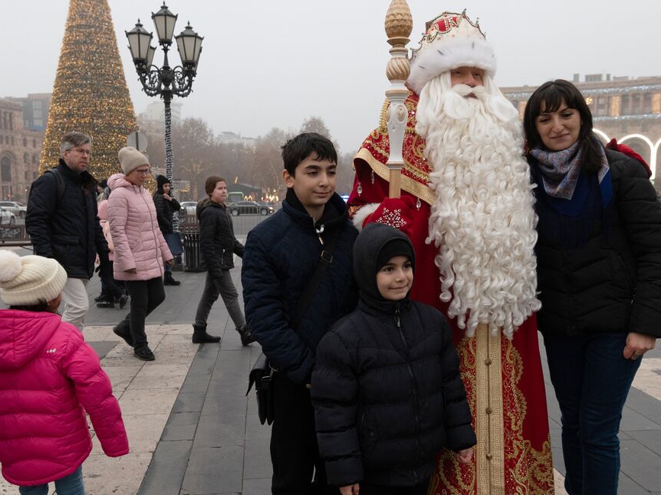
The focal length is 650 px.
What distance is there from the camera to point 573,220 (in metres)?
2.38

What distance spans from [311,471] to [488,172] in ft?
4.29

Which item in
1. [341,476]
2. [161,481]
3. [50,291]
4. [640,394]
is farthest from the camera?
[640,394]

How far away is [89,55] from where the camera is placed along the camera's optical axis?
82.7ft

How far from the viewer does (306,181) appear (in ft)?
7.88

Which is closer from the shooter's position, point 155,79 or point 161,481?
point 161,481

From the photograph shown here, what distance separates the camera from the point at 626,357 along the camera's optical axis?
2.33 metres

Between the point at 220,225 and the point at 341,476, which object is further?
the point at 220,225

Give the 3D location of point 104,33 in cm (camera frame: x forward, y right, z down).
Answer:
(2536, -817, -776)

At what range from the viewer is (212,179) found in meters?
7.18

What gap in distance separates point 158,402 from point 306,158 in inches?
128

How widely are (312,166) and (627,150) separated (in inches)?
49.5

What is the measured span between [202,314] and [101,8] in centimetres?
2182

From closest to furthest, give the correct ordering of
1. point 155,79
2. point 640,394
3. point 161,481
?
point 161,481 < point 640,394 < point 155,79

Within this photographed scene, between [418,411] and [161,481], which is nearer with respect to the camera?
[418,411]

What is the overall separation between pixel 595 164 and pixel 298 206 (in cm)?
110

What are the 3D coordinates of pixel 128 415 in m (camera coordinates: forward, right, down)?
(4.75, -1.42, 1.20)

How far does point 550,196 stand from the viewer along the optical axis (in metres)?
2.42

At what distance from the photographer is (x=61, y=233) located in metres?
5.58

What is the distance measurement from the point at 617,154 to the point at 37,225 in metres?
4.53

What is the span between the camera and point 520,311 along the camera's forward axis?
2.36 m

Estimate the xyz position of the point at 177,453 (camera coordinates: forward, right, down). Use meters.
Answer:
(4.01, -0.92, 1.25)

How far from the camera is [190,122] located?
75055mm
